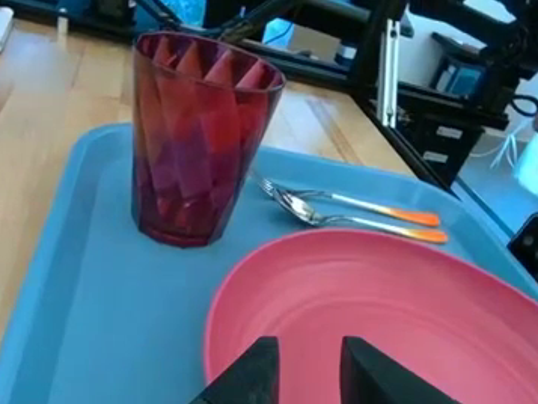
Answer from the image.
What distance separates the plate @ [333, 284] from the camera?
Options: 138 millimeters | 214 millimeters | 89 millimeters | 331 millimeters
331 millimeters
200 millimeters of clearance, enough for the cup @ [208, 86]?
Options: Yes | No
Yes
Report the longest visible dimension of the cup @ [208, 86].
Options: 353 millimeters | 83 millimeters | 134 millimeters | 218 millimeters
134 millimeters
